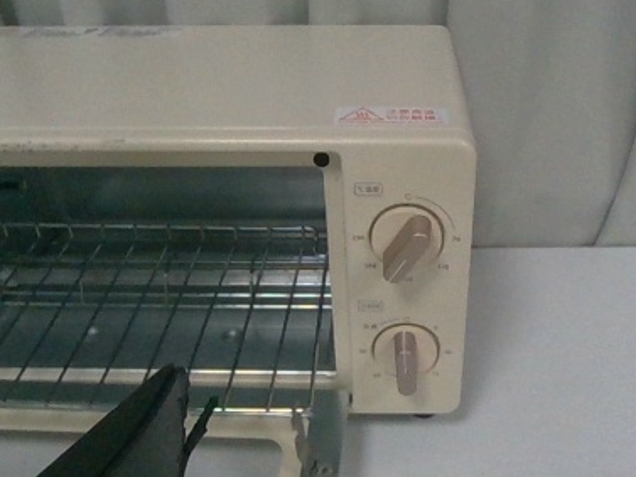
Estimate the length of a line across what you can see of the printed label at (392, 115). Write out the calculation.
Actual size ≈ 5.4 cm
Endpoints: (336, 115), (446, 115)
Size in the image = 446 - 336 = 110 px
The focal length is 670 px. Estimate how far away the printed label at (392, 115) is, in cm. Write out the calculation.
Distance from the camera = focal length × actual size / size in the image = 670 × 5.4 / 110 = 32.9 cm
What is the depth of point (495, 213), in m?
0.583
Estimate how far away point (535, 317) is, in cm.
52.0
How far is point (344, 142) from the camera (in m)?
0.308
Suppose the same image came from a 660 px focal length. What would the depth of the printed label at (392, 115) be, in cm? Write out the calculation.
Distance from the camera = focal length × actual size / size in the image = 660 × 5.4 / 110 = 32.4 cm
